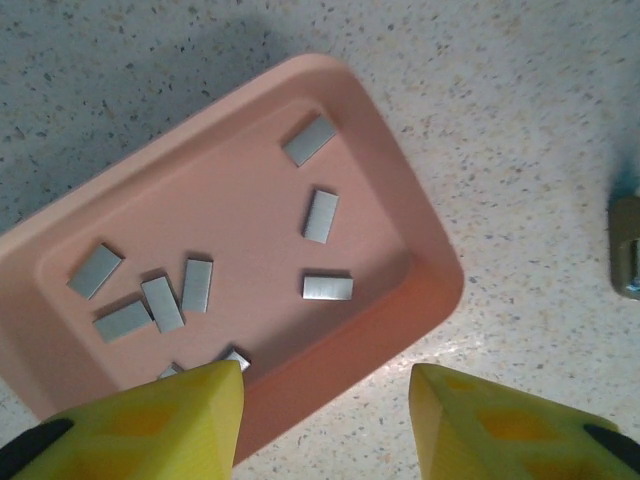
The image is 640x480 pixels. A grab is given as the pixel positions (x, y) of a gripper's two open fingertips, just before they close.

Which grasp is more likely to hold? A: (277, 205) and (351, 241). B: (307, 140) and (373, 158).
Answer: A

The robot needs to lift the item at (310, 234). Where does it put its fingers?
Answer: [[286, 205], [351, 226]]

